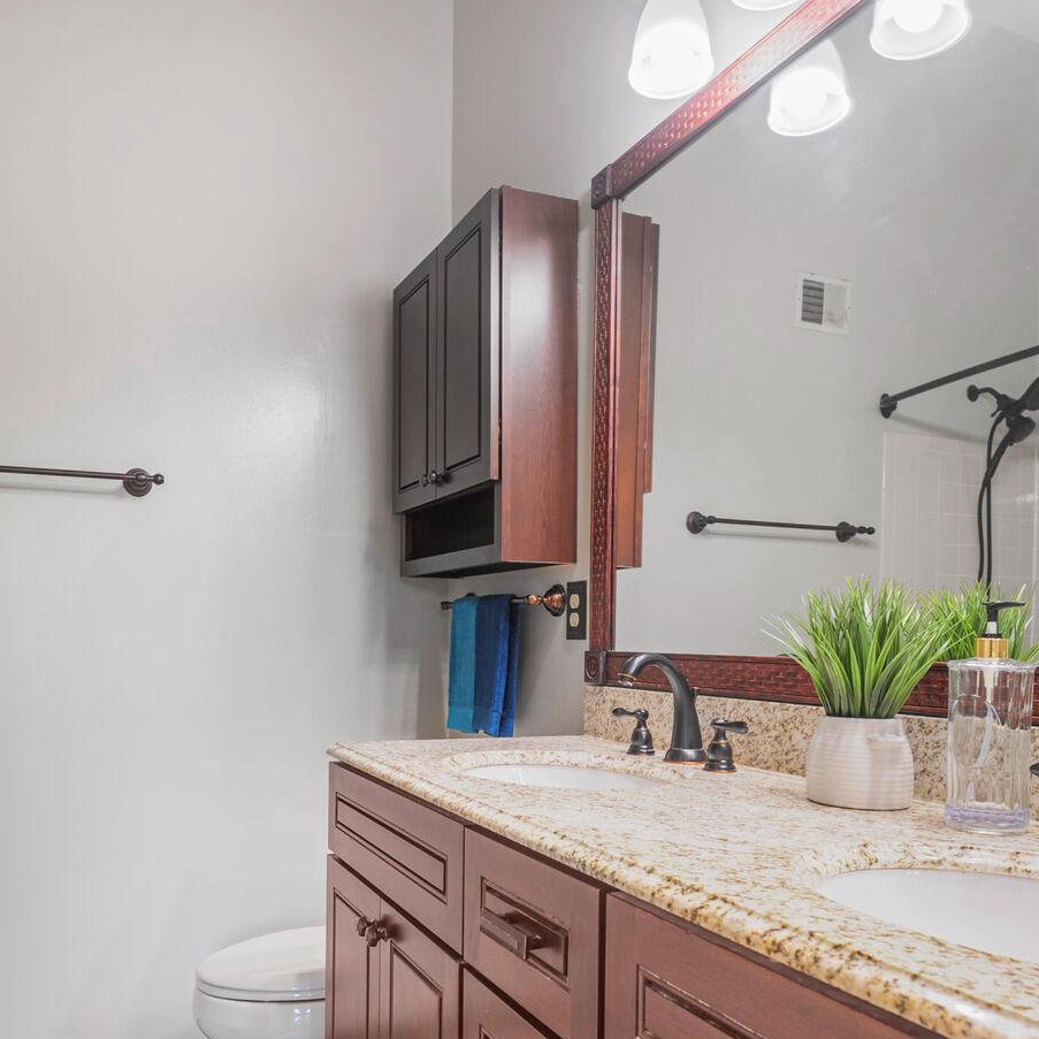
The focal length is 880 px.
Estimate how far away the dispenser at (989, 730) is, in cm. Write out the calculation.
Edge pixels: (994, 601), (988, 831)
True size: about 22.9 cm
Apparent size = sqrt((994 - 988)^2 + (831 - 601)^2) = 230 px
Depth = focal length * true size / apparent size = 880 * 22.9 / 230 = 87.6 cm
